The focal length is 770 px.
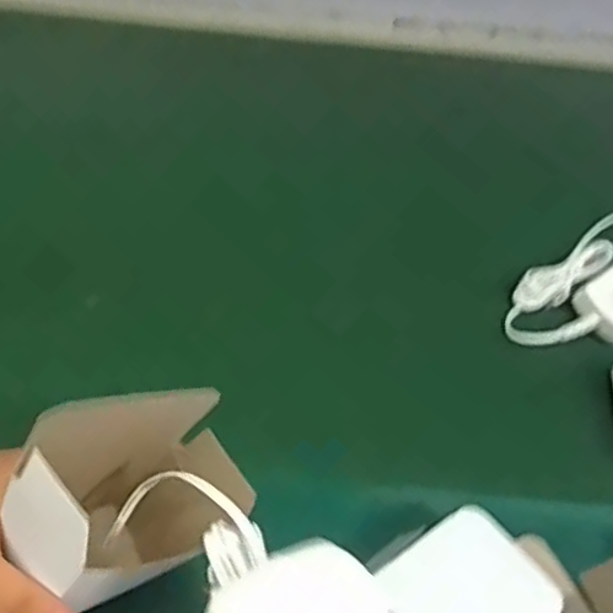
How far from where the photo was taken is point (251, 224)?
60.9cm

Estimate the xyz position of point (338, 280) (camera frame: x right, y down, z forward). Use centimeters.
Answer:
(2.3, -1.9, 60.9)

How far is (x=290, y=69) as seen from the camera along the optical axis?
0.61 metres

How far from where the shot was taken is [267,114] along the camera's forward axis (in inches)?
24.05

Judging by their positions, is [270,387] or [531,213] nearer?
[270,387]

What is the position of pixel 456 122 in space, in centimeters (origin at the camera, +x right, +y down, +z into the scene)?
(11.0, -13.8, 61.8)

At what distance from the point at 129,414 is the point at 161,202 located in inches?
14.96

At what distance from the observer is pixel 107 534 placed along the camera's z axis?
0.937 feet

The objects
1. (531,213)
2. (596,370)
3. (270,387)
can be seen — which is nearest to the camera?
(270,387)

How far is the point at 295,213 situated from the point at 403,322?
11.9 cm

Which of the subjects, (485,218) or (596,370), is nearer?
(596,370)

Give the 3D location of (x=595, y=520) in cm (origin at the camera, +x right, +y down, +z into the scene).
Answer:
(15.8, 11.9, 44.9)

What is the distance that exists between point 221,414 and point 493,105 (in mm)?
321

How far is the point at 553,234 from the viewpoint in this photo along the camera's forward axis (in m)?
0.58

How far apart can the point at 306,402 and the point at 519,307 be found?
156 mm

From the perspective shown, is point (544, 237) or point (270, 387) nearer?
point (270, 387)

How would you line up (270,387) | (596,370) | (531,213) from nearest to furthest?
(270,387) → (596,370) → (531,213)

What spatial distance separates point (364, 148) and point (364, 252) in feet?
0.27

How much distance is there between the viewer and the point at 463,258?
1.964 feet

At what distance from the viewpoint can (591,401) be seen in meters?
0.53

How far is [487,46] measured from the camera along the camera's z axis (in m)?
0.70

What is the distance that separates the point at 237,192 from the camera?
1.996ft

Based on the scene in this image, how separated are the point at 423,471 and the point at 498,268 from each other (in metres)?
0.16
